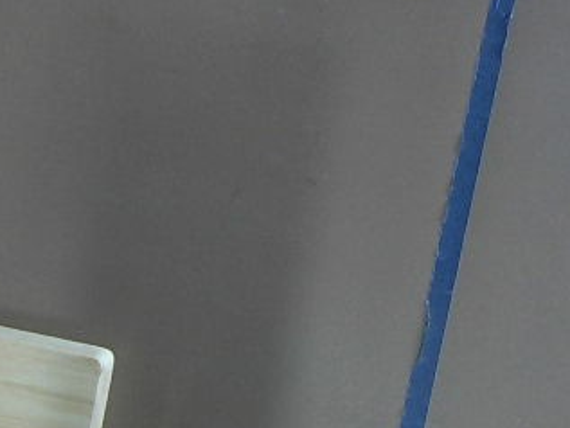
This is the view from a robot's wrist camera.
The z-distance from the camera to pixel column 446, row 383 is 14.0 in.
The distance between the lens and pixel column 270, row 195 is 14.0 in.
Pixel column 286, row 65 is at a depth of 13.8 in.
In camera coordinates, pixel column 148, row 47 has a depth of 14.0 in.
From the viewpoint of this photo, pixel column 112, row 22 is 14.0 in away.
